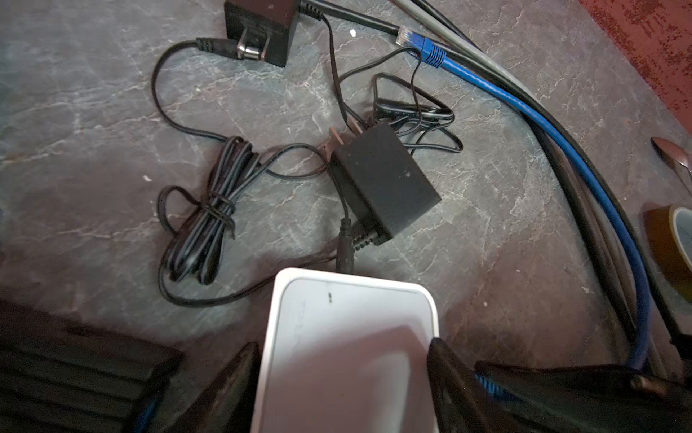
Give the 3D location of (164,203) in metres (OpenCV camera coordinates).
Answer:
(-0.080, -0.005, 0.110)

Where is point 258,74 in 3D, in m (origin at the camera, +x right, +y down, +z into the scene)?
(-0.052, -0.080, 0.149)

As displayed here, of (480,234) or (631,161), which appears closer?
(480,234)

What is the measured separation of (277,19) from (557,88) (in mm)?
301

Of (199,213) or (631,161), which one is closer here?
(199,213)

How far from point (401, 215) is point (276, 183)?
0.066m

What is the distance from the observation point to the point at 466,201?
167mm

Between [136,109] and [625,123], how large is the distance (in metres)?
0.472

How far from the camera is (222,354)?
0.320 ft

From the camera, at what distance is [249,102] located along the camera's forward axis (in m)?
0.141

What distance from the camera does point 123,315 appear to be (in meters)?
0.092

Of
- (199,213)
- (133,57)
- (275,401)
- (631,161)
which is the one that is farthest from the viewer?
(631,161)

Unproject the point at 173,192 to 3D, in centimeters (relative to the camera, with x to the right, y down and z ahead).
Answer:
(-7.8, -1.0, 11.2)

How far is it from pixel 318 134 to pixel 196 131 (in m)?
0.065

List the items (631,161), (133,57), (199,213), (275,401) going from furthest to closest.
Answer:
(631,161)
(133,57)
(199,213)
(275,401)

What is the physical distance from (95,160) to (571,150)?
0.318m

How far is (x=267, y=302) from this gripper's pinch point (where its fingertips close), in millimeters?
39

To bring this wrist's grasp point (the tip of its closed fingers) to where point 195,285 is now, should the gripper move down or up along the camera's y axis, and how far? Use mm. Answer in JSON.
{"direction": "up", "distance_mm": 23}

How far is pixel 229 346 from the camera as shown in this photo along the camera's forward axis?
0.099m

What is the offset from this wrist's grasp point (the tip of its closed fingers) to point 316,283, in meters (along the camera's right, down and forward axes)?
(-0.010, -0.026, 0.000)

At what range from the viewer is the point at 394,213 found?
0.113 metres

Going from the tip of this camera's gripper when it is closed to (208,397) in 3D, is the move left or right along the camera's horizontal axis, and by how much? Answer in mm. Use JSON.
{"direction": "left", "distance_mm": 37}

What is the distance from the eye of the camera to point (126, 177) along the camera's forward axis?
10.8cm

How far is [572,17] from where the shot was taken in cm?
35.2

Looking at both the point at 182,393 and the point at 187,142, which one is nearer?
the point at 182,393

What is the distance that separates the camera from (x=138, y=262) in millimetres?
99

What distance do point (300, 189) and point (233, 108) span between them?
0.057m
